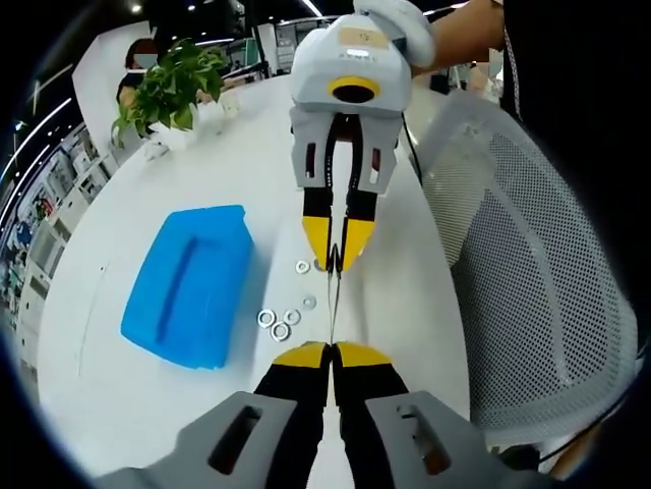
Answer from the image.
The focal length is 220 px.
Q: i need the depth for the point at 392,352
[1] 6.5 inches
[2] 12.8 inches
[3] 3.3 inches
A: 1
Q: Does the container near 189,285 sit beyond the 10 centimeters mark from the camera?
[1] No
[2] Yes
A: 2
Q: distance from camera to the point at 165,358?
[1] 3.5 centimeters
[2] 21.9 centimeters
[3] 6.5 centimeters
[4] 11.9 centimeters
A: 4
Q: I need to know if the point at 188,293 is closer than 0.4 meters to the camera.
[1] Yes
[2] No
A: 1
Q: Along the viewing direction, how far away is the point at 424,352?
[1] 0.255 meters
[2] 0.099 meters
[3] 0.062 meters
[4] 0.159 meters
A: 4
